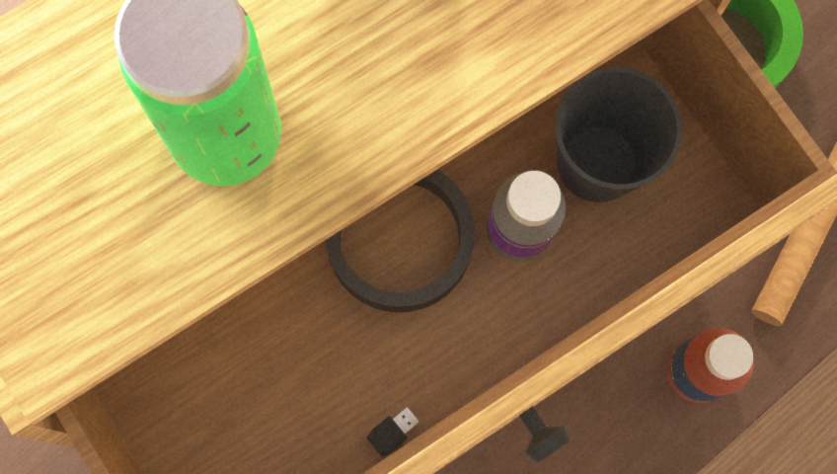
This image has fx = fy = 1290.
<question>I'd like the distance from the camera to the point at (410, 434). Measure in mm.</question>
<answer>800</answer>
<question>What is the distance between the camera and the bottle at (711, 365), in mm?</question>
<answer>880</answer>
<question>Depth of the point at (207, 361) from the viewer, in mm?</question>
<answer>807</answer>
<question>What's the camera-distance offset of the point at (774, 101) beyond the jar at (201, 85), in mm?</question>
<answer>200</answer>
